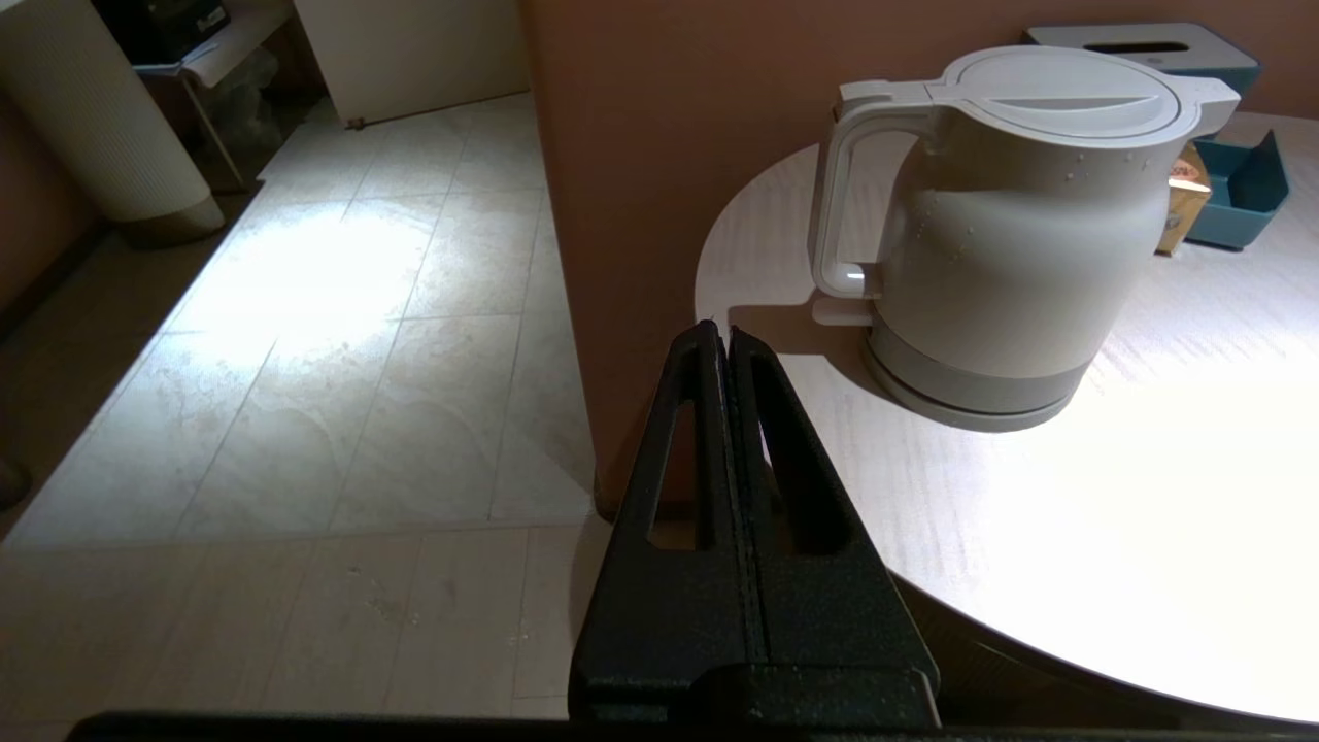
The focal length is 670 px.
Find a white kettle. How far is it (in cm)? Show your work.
Location: (1015, 221)
Opposite edges: (834, 114), (1133, 283)
Apparent span = sqrt((1133 - 834)^2 + (283 - 114)^2) = 343 px
Actual span: about 18.2 cm
Distance = focal length * actual span / apparent span = 670 * 18.2 / 343 = 35.6 cm
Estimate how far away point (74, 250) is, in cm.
180.2
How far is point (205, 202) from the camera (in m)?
1.878
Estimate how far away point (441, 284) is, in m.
1.615
